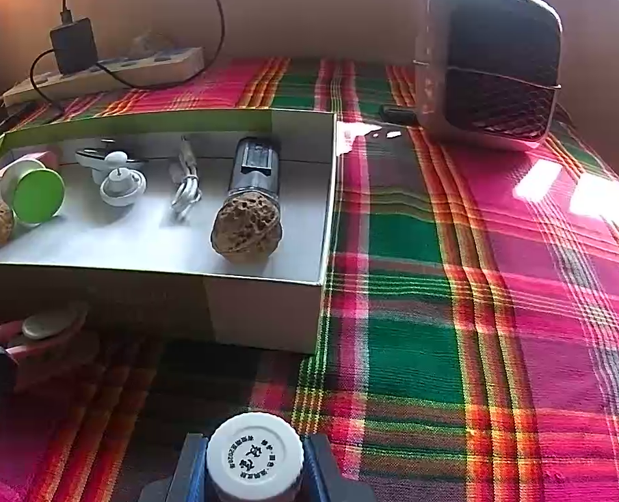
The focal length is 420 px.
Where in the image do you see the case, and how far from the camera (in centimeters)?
(42,335), 12.5 centimeters

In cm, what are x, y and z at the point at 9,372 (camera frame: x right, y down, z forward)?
(-9.9, 3.6, 10.9)

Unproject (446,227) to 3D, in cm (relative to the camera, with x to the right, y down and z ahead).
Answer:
(7.4, -1.5, 22.0)

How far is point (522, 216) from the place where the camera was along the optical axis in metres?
0.239

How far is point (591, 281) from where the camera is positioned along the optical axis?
0.199 meters

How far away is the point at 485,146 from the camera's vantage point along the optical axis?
1.008 ft

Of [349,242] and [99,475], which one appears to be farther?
[349,242]

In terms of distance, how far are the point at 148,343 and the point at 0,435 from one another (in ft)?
0.231

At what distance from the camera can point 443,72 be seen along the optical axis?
0.270 metres

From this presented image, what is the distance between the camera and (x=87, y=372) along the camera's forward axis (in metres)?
0.138

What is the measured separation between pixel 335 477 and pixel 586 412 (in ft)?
0.385

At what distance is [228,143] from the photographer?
25.4 cm

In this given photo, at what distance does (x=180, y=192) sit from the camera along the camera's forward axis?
22.1 cm

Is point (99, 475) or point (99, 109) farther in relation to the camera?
point (99, 109)

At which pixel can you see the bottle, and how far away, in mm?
[255, 470], 97 mm

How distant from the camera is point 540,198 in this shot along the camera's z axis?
0.262m

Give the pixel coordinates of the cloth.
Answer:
[527, 429]

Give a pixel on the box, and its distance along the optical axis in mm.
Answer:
(117, 294), 137 mm

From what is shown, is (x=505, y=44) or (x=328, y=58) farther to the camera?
(x=328, y=58)

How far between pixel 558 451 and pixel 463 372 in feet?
0.161
